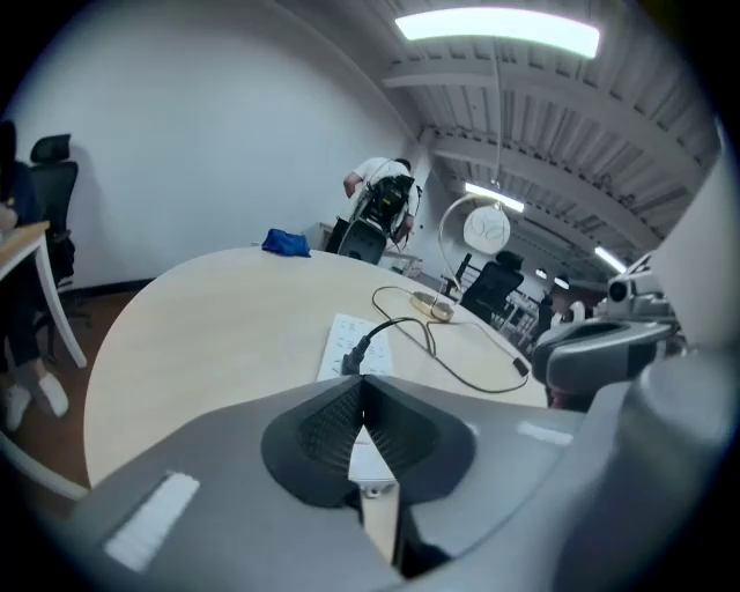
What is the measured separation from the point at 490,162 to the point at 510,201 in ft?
2.487

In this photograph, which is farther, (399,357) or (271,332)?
(399,357)

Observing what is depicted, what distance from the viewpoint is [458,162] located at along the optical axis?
9.062 feet

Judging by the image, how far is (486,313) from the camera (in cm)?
131.1

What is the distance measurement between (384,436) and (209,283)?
1.147 ft

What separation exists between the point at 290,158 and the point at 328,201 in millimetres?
639

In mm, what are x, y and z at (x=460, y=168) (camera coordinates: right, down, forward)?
(1991, -2642, 2943)

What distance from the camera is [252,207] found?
4.095 feet

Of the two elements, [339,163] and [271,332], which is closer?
[271,332]

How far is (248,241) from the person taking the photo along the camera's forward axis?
1364 mm

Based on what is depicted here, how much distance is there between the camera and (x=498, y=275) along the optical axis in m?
1.414

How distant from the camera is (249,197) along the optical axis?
3.865 feet

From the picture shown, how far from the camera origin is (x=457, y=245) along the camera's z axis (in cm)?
442.4

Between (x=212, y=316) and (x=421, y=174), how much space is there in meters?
3.188

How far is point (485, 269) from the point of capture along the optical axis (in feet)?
5.045

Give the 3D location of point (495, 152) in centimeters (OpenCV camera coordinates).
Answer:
(190.1, -208.5, 178.6)

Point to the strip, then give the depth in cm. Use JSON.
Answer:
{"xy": [342, 335], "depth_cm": 22.9}

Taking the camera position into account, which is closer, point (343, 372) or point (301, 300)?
point (343, 372)
